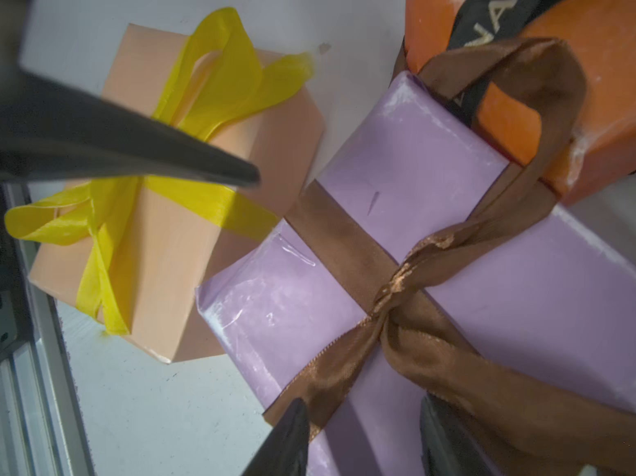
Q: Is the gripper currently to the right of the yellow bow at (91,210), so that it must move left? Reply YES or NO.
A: YES
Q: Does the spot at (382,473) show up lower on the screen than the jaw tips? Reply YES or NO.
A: YES
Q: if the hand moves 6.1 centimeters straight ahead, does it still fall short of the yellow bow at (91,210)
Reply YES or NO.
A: YES
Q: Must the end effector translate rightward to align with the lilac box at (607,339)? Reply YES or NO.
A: YES
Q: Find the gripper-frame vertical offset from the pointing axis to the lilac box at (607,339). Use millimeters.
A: up 21 millimeters
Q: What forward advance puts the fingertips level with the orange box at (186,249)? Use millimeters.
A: about 72 millimeters
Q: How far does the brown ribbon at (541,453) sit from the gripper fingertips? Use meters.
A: about 0.065 meters
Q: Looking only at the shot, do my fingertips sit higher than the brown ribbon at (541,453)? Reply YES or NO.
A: YES
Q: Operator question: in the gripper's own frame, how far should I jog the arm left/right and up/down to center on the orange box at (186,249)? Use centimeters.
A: left 8.5 centimeters, up 2.2 centimeters
